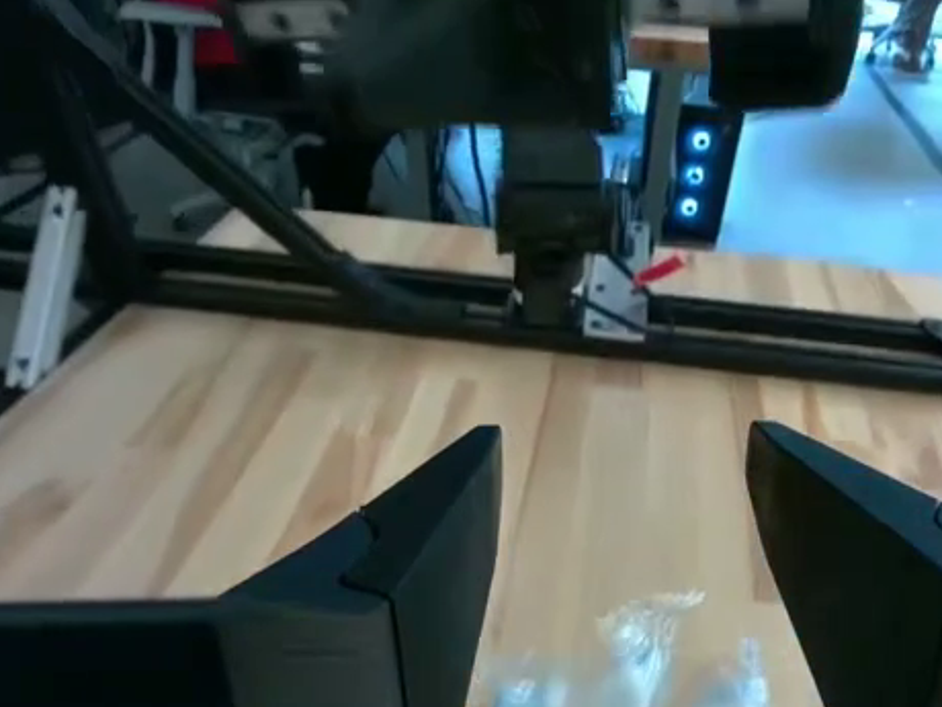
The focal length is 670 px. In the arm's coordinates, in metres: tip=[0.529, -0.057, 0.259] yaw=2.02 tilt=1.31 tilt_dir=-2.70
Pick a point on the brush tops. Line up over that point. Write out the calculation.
Brush tops: at (637, 628)
Spot straight below the gripper: below the picture
Error right in the picture ≈ 0.032 m
Error up in the picture ≈ 0.129 m
Picture right, in the arm's axes = (cos(yaw), sin(yaw)) = (cos(2.02), sin(2.02)) = (-0.434, 0.901)
Picture up, in the arm's axes = (-sin(yaw), cos(yaw)) = (-0.901, -0.434)
Move = error right · picture right + error up · picture up = 0.032 · (-0.434, 0.901) + 0.129 · (-0.901, -0.434) = (-0.130, -0.027) m
Target = tip + move = (0.529, -0.057) + (-0.130, -0.027) = (0.399, -0.084) m
Distance to move = √((-0.130)² + (-0.027)²) = 0.133 m
Lined up to begin with (within 0.02 m)? 0.133 ≥ 0.02, so no
